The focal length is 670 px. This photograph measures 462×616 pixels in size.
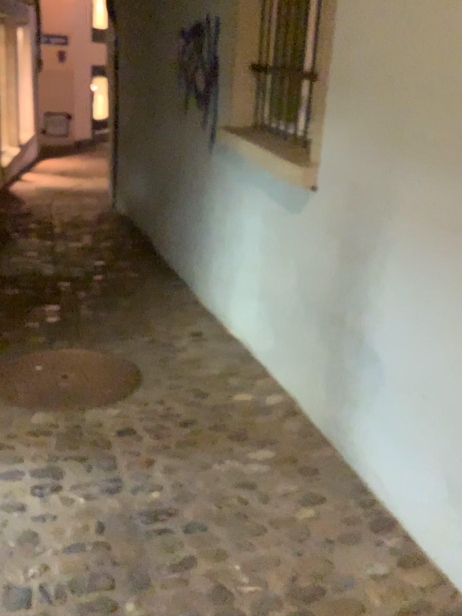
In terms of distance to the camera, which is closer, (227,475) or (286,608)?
(286,608)

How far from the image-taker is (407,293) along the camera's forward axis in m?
2.07

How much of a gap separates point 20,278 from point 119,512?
2.73 meters

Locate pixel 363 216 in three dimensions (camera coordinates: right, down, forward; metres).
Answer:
(0.46, -0.32, 2.33)

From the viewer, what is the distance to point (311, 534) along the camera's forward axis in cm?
208

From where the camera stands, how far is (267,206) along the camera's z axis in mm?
3337

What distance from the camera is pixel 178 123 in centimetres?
486

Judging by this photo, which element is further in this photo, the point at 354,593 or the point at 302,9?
the point at 302,9

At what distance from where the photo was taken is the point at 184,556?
1989 millimetres

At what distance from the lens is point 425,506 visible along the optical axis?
201 cm

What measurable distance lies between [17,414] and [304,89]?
183 centimetres

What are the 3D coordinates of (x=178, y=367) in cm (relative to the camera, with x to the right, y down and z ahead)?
(-26, 29, 329)

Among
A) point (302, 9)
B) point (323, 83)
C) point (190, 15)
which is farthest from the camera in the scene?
point (190, 15)

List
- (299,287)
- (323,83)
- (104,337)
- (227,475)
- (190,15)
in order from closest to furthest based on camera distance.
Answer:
(227,475), (323,83), (299,287), (104,337), (190,15)

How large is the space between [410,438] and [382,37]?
128 cm

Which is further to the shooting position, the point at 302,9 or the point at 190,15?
the point at 190,15

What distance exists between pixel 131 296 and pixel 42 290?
0.58 m

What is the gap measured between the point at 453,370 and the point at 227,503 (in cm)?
87

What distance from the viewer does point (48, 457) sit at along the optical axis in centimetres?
245

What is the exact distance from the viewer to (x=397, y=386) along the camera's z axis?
2150 millimetres

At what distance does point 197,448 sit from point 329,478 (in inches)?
20.5

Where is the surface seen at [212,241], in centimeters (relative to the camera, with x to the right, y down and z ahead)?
(-12, -42, 421)

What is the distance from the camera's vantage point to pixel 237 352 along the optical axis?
3514 millimetres
